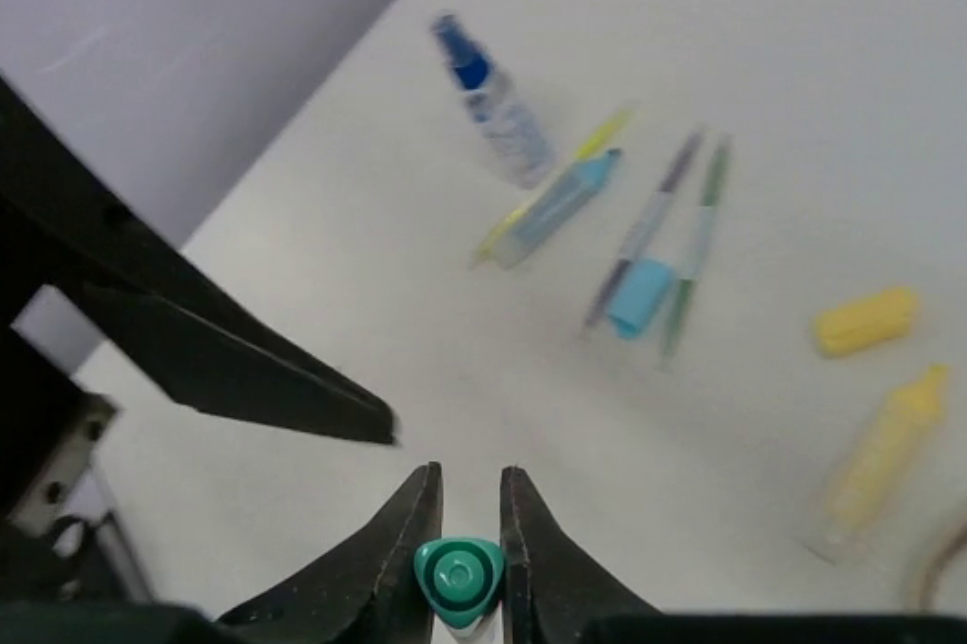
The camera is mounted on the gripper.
A gripper closing on the small blue-capped bottle at pixel column 508, row 123 needs an opening of about 3.0 cm.
Measured from the camera, the small blue-capped bottle at pixel column 508, row 123 is 43.0 cm away.
